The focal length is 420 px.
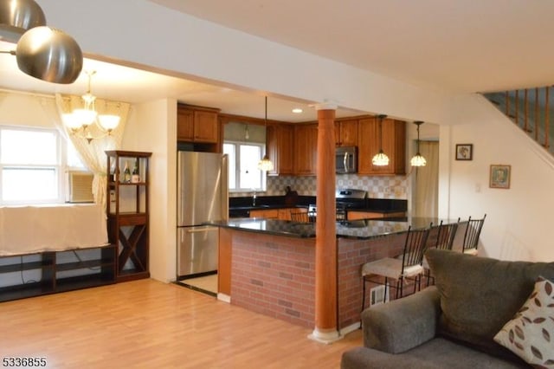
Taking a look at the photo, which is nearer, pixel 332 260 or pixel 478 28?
pixel 478 28

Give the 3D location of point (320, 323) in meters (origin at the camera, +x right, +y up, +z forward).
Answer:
(0.38, -1.22, 3.66)

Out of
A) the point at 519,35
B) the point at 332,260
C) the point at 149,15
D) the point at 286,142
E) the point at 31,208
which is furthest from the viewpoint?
the point at 286,142

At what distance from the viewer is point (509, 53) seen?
3.53 metres

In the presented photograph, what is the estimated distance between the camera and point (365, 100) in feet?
13.6

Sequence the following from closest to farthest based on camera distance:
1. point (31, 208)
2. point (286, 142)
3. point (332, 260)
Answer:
point (332, 260) → point (31, 208) → point (286, 142)

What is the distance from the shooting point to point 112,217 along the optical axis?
5.61m

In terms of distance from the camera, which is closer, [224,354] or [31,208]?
[224,354]

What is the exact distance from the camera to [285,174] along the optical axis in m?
7.77

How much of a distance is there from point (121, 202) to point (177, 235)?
2.97 feet

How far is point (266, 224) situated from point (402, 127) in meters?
3.30

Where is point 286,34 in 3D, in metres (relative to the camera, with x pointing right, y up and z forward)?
(0.07, 1.12, 3.11)

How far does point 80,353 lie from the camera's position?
3311 millimetres

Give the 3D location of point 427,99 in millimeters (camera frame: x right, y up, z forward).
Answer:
(1814, 1030, 5047)

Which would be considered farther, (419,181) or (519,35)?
(419,181)

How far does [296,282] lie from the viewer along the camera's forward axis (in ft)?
13.2

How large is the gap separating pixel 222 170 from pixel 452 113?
3.22m

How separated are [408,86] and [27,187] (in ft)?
15.8

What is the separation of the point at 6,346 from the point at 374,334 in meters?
3.02

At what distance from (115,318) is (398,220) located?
10.7ft

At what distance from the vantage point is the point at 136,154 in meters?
5.58

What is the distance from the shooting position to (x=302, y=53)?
11.6ft

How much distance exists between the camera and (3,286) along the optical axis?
5.00 metres
